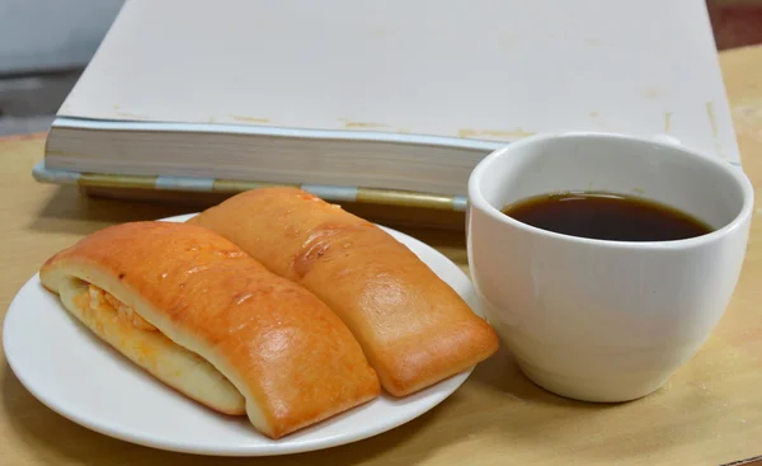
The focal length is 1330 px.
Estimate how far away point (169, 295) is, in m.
0.400
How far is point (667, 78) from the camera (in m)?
0.514
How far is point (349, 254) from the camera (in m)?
0.421
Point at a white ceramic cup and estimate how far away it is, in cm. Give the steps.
Location: (602, 281)
Edge pixels: (475, 283), (747, 238)
Apparent size = √((747 − 475)² + (283 − 238)²) = 276 px
Actual size ≈ 8.2 cm
Distance = focal length × actual size ÷ apparent size = 1330 × 8.2 ÷ 276 = 39.5 cm
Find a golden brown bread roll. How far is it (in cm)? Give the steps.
Location: (212, 324)
Edge pixels: (62, 250), (372, 398)
Apparent size = √((372 − 62)² + (398 − 250)²) = 344 px
Actual size ≈ 10.2 cm
Distance = focal length × actual size ÷ apparent size = 1330 × 10.2 ÷ 344 = 39.4 cm
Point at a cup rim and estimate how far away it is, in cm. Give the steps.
Location: (619, 244)
Edge pixels: (469, 180), (753, 201)
Apparent size = √((753 − 469)² + (201 − 180)²) = 285 px
Actual size ≈ 8.6 cm
Distance = focal length × actual size ÷ apparent size = 1330 × 8.6 ÷ 285 = 40.1 cm
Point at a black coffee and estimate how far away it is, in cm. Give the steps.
Location: (607, 217)
Edge pixels: (506, 207), (711, 230)
Apparent size = √((711 − 506)² + (230 − 207)²) = 206 px
Actual size ≈ 6.6 cm
Distance = focal length × actual size ÷ apparent size = 1330 × 6.6 ÷ 206 = 42.6 cm
